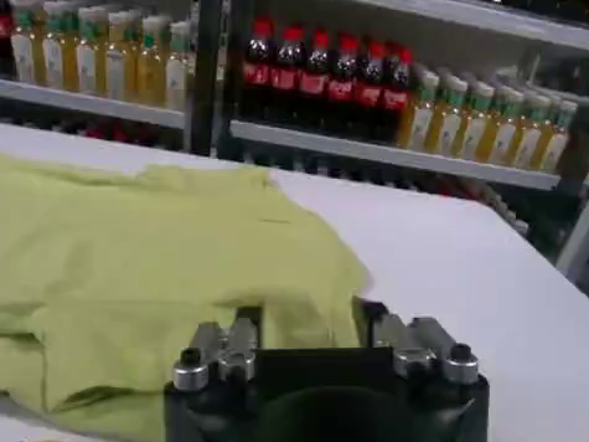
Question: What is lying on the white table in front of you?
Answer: A yellow-green cloth garment.

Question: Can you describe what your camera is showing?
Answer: A yellow-green piece of fabric lies on a white table in front of your gripper, with shelves of bottled drinks behind it.

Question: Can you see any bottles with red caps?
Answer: Yes, there are bottles with red caps in view.

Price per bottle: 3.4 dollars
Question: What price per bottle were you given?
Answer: 3.4 dollars

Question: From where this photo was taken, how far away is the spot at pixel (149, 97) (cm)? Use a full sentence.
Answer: The z-distance from the camera to the spot at pixel (149, 97) is 104.7 centimetres.

